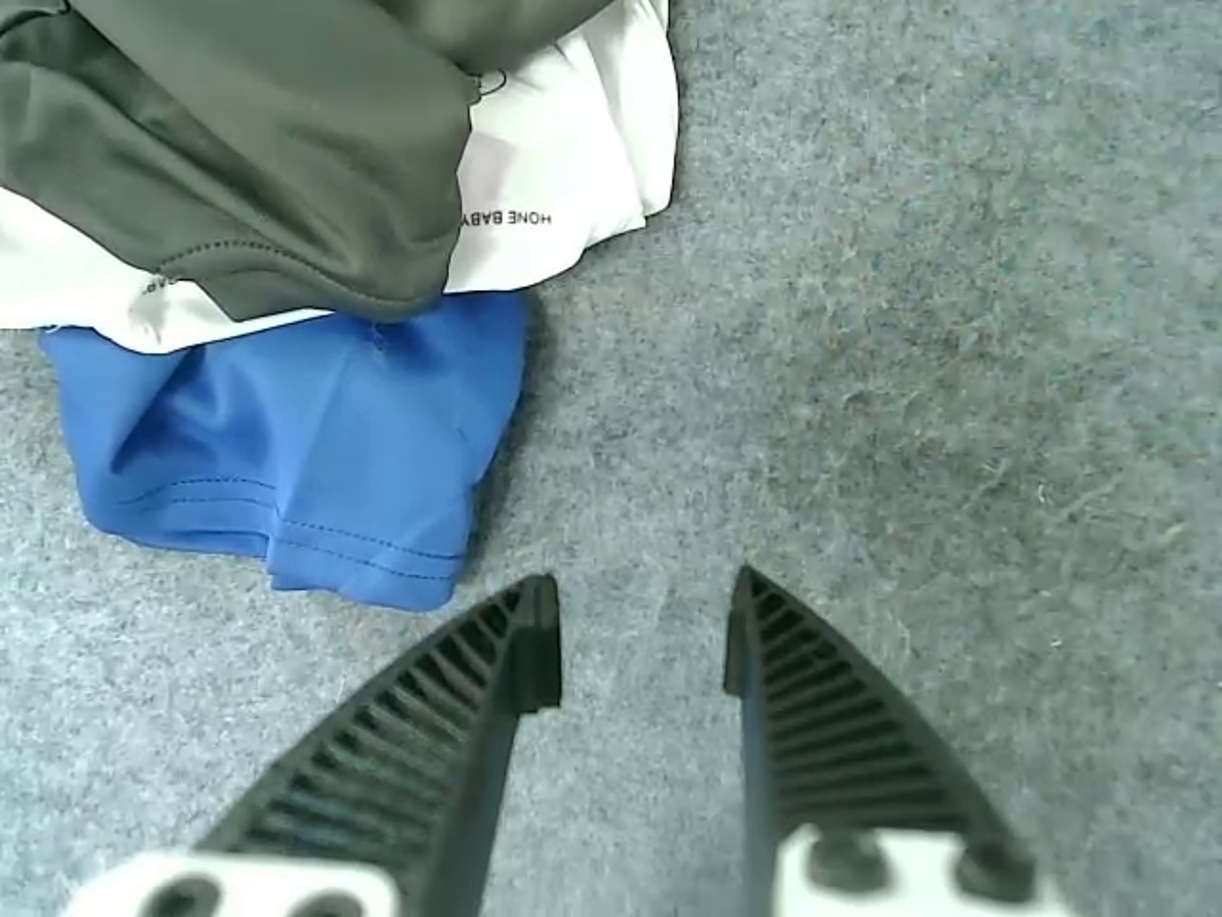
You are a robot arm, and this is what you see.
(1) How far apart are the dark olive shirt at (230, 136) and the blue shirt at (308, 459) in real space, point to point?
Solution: ~82 mm
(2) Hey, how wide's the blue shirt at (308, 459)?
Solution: ~72 mm
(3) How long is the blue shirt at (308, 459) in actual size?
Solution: ~122 mm
